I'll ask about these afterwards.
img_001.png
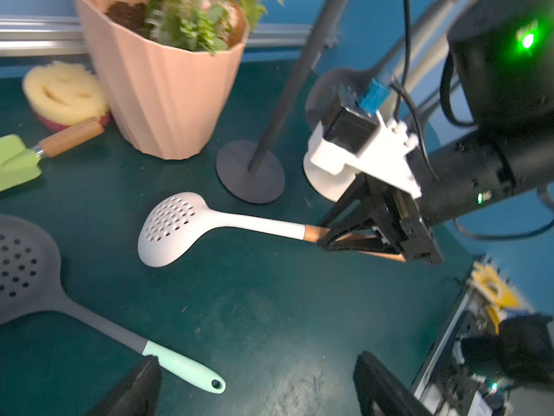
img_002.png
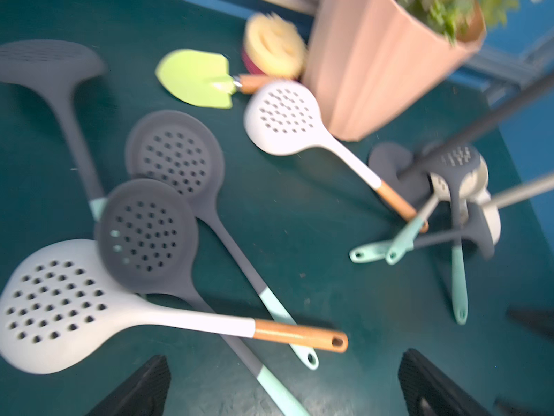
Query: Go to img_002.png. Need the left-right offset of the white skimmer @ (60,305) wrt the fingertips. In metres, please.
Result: left 0.177 m
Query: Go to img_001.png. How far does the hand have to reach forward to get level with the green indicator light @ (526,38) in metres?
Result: around 0.093 m
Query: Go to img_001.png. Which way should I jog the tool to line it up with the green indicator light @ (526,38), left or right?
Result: right
